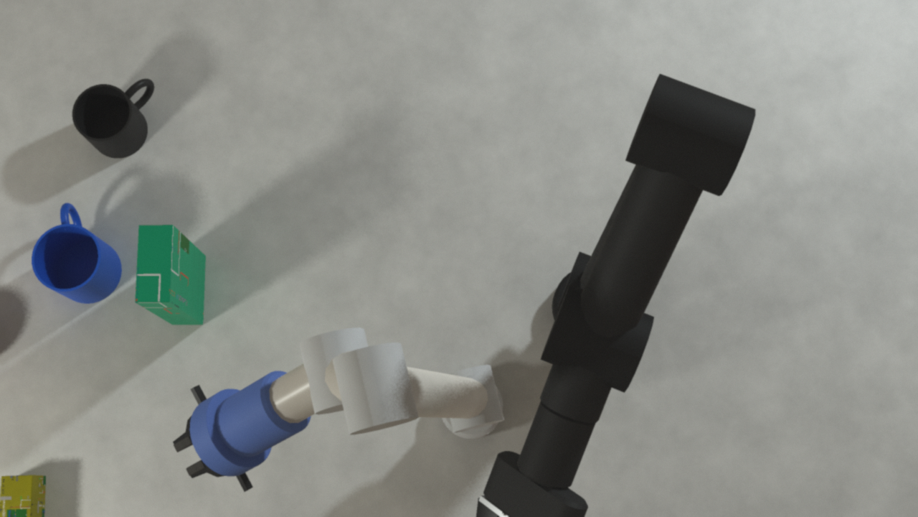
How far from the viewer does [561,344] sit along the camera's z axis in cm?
101.1

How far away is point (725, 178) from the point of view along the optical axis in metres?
0.90

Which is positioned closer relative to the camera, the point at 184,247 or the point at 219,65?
the point at 184,247

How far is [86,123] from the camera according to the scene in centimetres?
150.5

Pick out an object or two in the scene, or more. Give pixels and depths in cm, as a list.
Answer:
- mug (111, 116): 153.3 cm

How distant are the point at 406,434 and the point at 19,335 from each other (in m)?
0.51

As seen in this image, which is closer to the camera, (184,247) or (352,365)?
(352,365)

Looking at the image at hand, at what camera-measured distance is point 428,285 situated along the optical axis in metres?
1.49

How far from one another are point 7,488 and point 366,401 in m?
0.66

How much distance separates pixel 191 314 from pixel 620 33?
0.67m

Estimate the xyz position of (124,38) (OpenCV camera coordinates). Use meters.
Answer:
(-0.445, -0.293, 1.559)

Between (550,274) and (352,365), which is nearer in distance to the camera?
(352,365)

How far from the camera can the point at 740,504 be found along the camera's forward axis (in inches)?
56.53

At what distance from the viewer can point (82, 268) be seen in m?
1.49

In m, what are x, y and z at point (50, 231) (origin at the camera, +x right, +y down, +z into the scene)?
(-0.494, -0.032, 1.415)

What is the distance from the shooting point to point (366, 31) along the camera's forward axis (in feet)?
5.12

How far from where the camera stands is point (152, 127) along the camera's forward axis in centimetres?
153.4

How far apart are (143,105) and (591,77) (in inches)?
23.07
